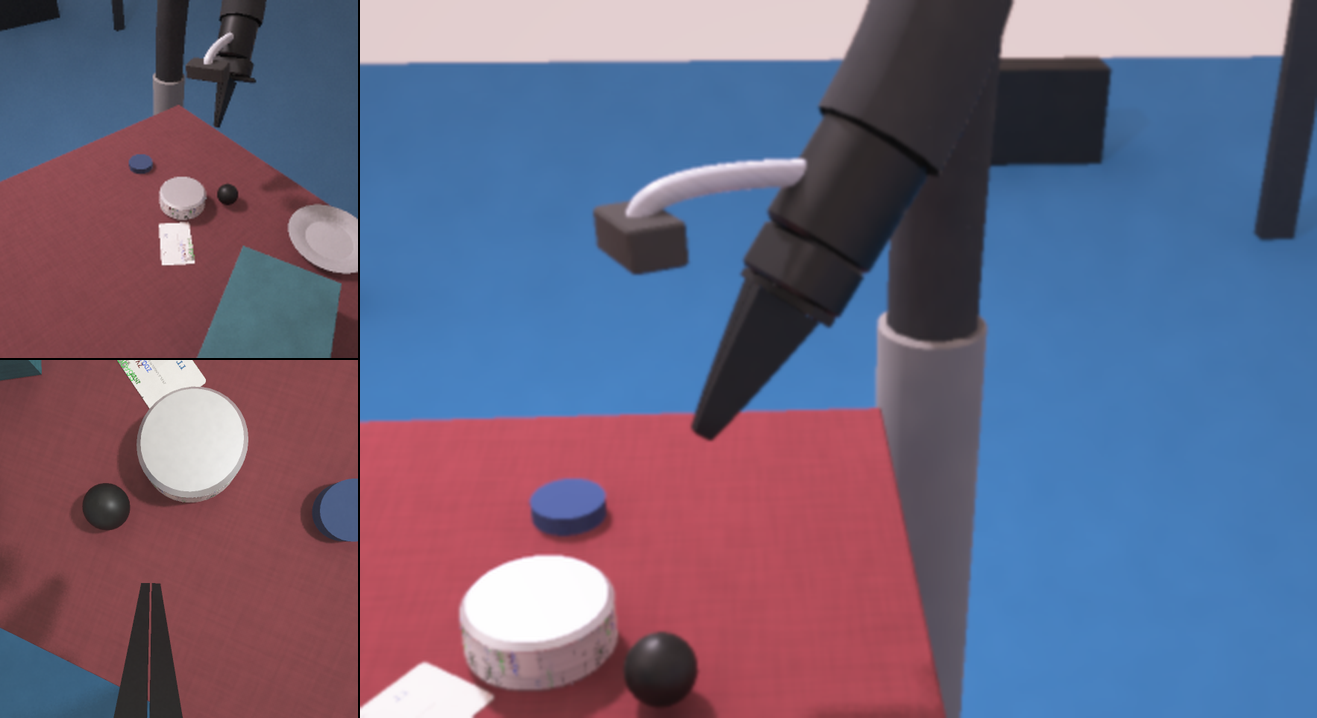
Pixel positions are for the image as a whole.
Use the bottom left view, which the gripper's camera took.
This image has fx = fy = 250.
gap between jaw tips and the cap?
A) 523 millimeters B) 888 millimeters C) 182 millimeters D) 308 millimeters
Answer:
C
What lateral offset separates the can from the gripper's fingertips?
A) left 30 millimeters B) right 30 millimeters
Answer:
B
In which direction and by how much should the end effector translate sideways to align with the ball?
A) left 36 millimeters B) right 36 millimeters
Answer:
A
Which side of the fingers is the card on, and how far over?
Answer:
right 8 millimeters
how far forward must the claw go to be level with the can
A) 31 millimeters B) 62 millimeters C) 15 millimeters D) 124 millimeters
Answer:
D
